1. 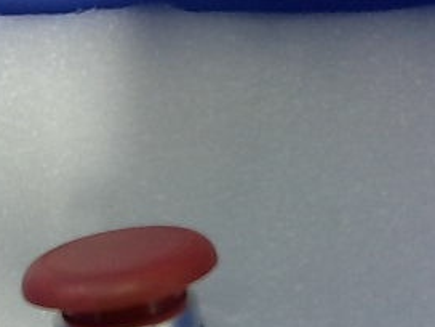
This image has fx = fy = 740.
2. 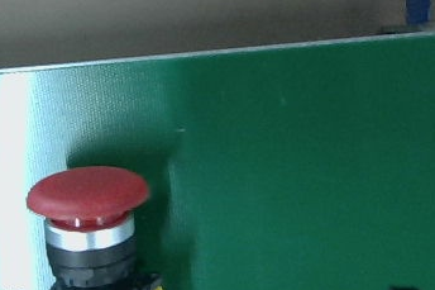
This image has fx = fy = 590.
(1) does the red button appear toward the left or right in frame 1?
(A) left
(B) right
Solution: (A) left
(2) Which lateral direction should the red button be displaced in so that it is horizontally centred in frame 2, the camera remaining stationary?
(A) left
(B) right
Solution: (B) right
